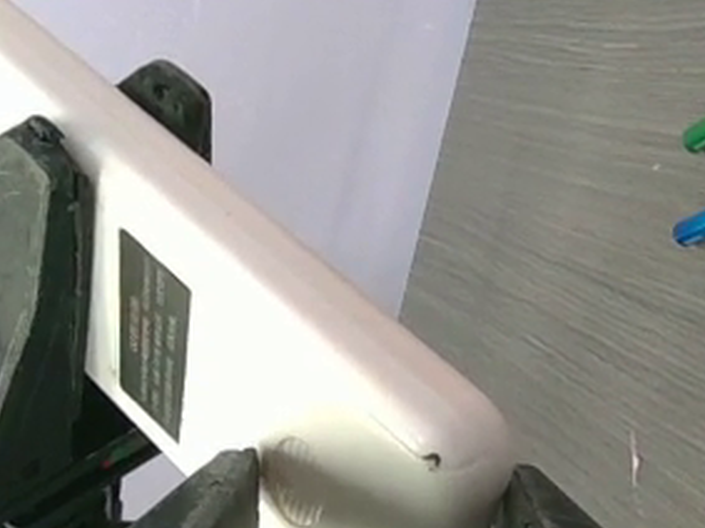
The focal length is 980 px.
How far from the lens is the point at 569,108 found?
19.86 inches

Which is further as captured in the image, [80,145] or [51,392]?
[51,392]

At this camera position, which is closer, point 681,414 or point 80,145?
point 80,145

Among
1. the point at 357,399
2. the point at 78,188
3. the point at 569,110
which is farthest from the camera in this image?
the point at 569,110

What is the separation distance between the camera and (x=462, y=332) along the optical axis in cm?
57.9

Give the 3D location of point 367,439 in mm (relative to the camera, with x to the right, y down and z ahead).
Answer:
(2, 22, 123)

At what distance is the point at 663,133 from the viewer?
0.417m

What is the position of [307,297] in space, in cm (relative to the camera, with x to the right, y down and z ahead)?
(-0.6, 0.5, 12.9)

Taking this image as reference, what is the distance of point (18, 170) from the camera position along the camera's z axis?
5.79 inches

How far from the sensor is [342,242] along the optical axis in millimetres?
736

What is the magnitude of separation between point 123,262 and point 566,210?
14.34 inches

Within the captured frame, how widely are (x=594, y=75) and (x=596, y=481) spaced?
20.1 cm

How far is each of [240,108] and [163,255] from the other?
567 mm

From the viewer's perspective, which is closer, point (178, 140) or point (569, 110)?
point (178, 140)

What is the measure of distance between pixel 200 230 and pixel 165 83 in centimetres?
3.5

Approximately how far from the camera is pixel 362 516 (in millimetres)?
130

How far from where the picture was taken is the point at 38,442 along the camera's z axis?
0.183 meters

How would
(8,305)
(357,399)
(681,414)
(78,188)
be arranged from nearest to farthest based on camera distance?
(357,399)
(78,188)
(8,305)
(681,414)

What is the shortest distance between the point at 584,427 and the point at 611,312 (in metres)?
0.053

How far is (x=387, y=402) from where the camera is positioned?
119mm

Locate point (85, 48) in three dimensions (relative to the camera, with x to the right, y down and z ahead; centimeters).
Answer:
(-17.5, -14.0, 66.6)

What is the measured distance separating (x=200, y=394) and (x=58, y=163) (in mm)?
40

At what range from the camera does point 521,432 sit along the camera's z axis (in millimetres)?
487
